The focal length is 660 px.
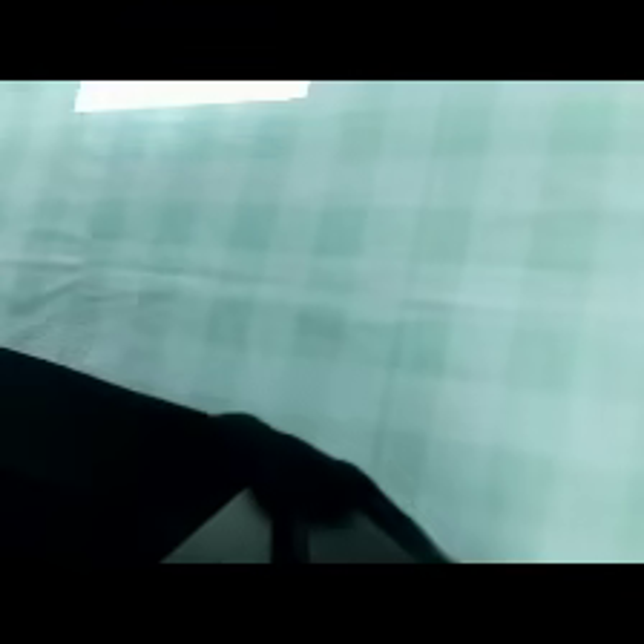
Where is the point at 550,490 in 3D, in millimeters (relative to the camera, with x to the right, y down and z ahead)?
(161, 79, 392)

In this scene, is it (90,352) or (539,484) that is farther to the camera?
(90,352)

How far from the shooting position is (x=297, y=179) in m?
0.516

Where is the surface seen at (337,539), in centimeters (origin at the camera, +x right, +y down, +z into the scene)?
(1.2, 3.9, 14.1)

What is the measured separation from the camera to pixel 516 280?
42.8 cm

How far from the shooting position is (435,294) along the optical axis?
45.1cm

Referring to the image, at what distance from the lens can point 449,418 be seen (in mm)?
428

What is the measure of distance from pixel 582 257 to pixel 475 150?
0.106m

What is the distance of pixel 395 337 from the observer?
46.0cm

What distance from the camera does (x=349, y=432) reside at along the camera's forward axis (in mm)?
456

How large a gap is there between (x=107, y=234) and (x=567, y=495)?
1.409ft

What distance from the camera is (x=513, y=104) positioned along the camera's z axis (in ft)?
1.488

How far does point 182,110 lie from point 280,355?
24.9cm

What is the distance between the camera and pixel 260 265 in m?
0.517

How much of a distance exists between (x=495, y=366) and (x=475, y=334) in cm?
2.5

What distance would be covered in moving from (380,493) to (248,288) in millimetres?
189

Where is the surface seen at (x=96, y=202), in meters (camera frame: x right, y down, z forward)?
(-0.169, -0.143, 0.607)

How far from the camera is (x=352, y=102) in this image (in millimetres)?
508

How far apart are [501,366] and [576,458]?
71 millimetres
